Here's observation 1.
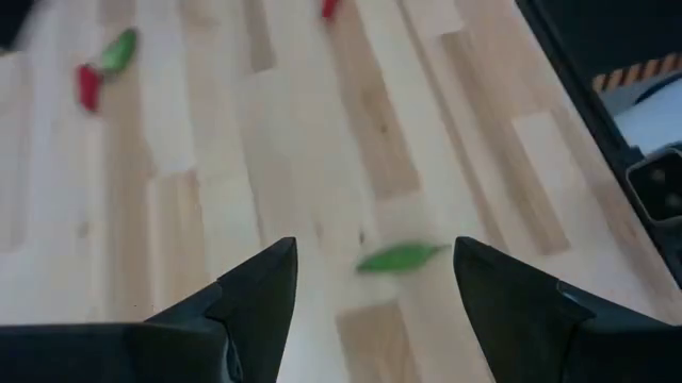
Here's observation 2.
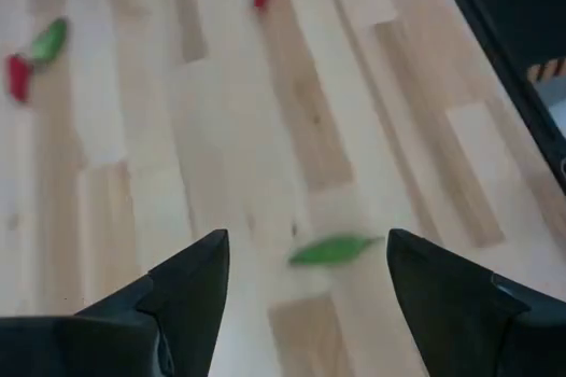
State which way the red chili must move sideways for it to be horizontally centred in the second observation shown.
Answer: right
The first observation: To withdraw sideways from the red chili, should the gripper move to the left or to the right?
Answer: right
